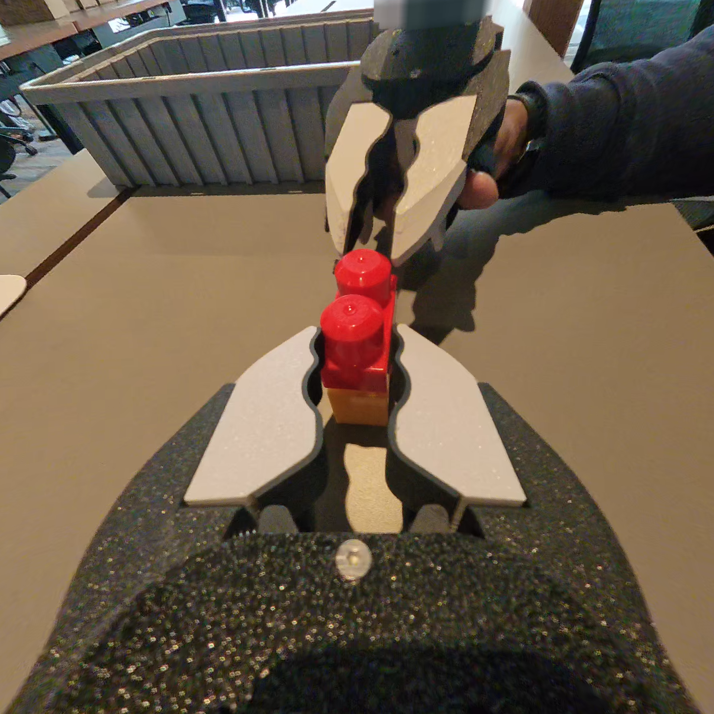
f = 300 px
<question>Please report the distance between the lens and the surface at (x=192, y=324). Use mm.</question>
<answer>Approximately 239 mm.</answer>
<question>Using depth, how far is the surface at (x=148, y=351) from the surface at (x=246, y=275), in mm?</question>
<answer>Best guess: 99 mm.</answer>
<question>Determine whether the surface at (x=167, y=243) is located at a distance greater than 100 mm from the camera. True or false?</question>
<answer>true</answer>
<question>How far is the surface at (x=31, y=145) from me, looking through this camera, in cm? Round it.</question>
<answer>Maybe 268 cm.</answer>
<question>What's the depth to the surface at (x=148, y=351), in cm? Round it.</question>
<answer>About 23 cm.</answer>
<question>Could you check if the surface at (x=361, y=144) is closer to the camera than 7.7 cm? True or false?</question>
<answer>false</answer>
